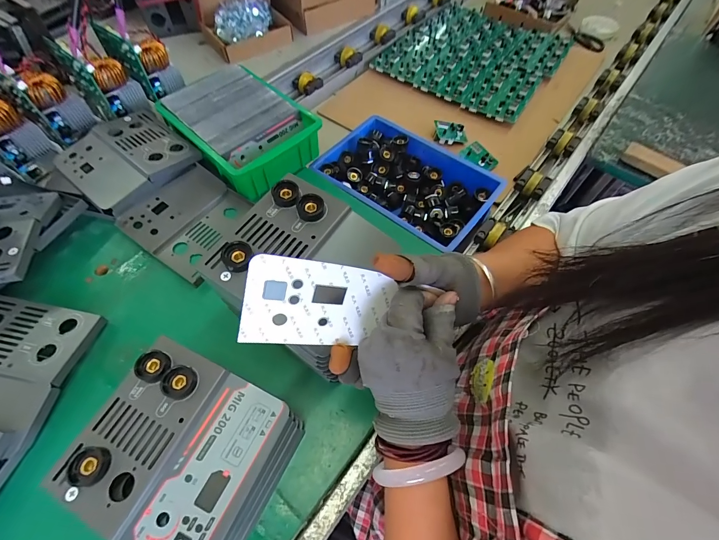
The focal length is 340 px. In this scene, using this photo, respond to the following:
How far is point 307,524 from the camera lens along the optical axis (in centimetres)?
34.9

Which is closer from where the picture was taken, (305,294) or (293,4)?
(305,294)

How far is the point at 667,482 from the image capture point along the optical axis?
15.9cm

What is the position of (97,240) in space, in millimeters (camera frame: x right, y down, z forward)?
(-403, -45, 519)

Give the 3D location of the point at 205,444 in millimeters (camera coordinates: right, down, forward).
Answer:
(-145, 165, 318)

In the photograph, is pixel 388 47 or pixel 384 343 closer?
pixel 384 343

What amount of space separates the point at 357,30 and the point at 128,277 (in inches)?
32.24

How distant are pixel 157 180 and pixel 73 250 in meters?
0.16

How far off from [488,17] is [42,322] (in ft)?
4.28

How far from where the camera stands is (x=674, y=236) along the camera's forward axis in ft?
0.73

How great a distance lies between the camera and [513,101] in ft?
2.61

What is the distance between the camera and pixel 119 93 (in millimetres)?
580

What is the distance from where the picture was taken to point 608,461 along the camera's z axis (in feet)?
0.60

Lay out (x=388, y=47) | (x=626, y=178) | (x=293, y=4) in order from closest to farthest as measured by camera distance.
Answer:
(x=626, y=178) → (x=293, y=4) → (x=388, y=47)

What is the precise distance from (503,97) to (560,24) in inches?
19.09

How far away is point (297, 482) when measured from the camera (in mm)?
365

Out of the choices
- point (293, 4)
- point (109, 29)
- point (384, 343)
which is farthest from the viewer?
point (293, 4)

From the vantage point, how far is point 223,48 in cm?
73.8

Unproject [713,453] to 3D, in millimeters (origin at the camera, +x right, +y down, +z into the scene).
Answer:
(160, 83, 152)

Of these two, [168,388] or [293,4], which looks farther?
[293,4]

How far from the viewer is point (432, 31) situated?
97.0 centimetres

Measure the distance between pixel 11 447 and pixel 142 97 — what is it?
561mm

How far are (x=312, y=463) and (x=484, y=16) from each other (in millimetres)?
1259
